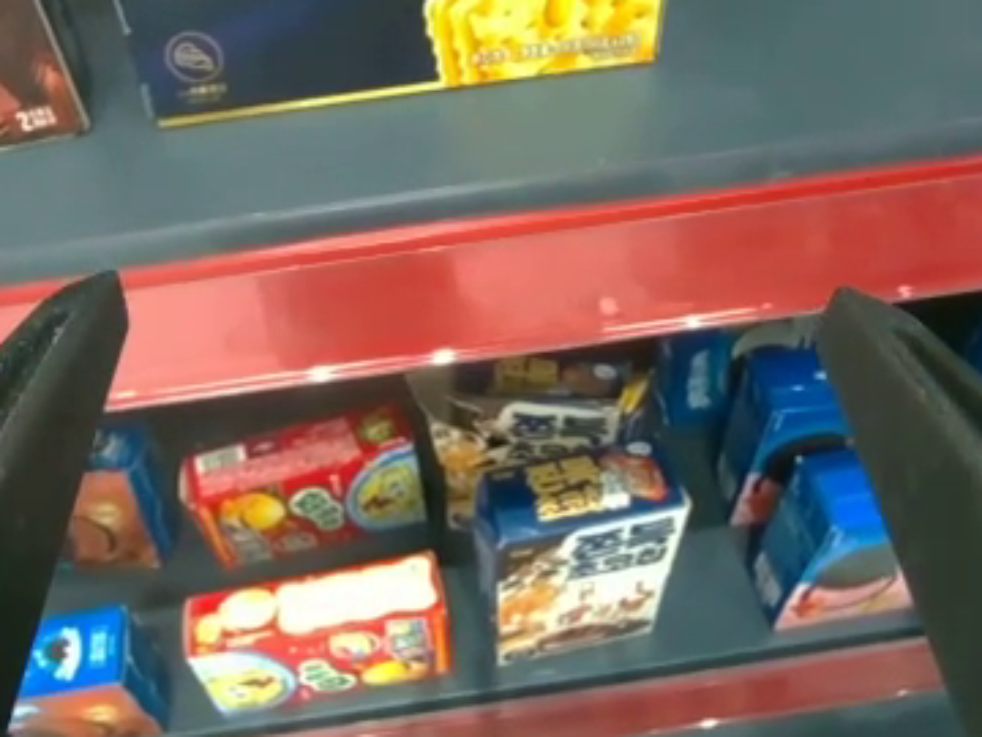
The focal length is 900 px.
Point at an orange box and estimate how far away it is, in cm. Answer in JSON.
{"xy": [331, 634], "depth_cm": 49.7}
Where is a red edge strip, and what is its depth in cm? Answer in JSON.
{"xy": [375, 301], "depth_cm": 25.6}
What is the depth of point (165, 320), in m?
0.252
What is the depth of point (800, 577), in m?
0.519
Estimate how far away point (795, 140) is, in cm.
25.9
